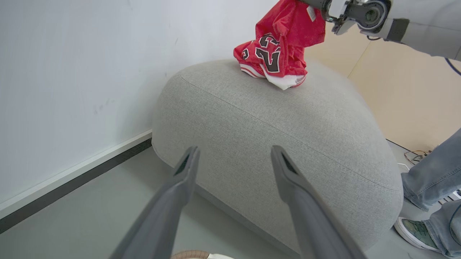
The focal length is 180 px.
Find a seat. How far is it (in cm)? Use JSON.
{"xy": [288, 144], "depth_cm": 31.6}
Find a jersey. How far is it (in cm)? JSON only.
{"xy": [277, 54], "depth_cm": 36.1}
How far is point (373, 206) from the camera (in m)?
0.288
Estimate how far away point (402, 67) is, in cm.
116.4
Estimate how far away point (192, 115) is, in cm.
36.5
